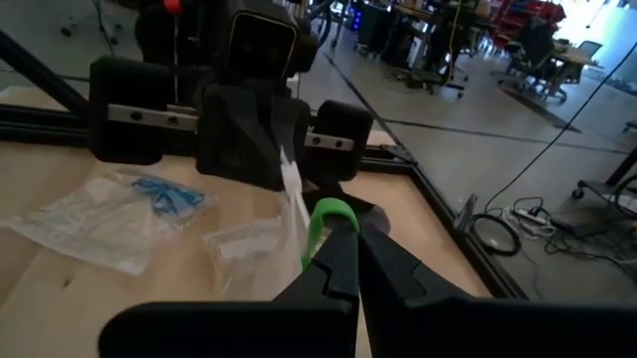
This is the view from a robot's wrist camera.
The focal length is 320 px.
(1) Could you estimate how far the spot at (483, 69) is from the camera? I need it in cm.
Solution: About 501 cm
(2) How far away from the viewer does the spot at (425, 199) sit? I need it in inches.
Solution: About 22 in
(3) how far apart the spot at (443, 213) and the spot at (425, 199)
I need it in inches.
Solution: About 2 in
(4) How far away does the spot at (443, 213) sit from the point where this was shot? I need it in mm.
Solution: About 525 mm
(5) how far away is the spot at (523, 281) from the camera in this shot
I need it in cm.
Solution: About 153 cm
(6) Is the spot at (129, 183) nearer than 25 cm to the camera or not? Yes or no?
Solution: No
